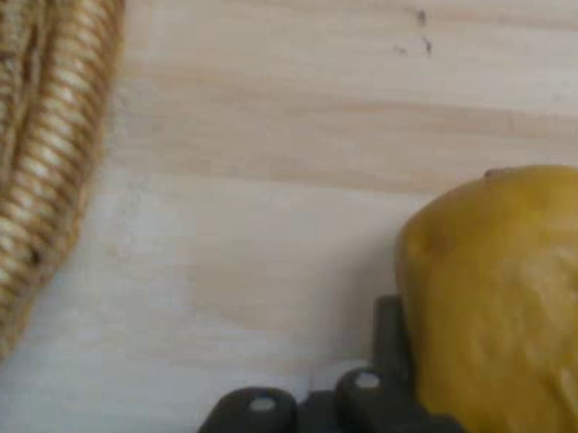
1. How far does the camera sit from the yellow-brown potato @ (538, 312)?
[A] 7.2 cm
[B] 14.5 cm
B
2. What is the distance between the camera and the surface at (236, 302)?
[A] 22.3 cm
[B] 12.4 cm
A
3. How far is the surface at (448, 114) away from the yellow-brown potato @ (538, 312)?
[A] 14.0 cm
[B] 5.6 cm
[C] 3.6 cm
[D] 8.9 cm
D
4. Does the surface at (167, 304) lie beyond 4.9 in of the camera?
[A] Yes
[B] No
A
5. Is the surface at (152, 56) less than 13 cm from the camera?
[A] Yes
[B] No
B
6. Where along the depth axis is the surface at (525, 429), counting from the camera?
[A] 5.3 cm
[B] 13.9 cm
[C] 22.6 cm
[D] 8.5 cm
B
